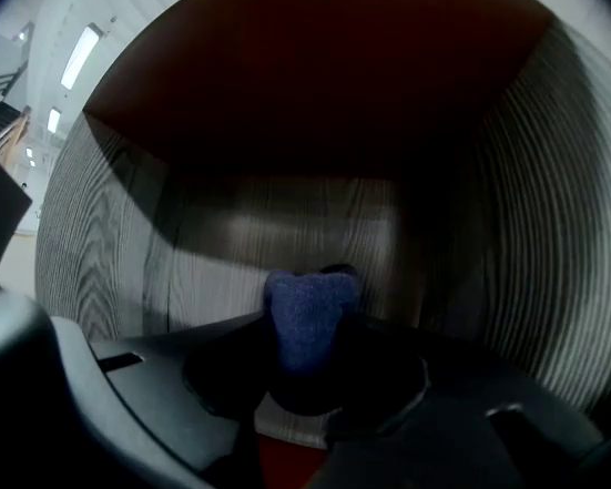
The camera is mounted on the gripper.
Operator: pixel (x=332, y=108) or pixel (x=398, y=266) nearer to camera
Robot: pixel (x=332, y=108)
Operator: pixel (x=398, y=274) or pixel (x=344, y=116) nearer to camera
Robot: pixel (x=344, y=116)
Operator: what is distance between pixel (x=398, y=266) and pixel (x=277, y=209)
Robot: ~11.1 centimetres
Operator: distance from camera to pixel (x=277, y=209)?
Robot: ~14.4 centimetres
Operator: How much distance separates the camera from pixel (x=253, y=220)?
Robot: ~14.8 centimetres
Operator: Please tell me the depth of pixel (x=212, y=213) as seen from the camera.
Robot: ~15.8 centimetres
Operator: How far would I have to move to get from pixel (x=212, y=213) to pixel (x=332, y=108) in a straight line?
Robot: ~14.7 centimetres
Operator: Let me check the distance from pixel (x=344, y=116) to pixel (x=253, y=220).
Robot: ~11.2 centimetres
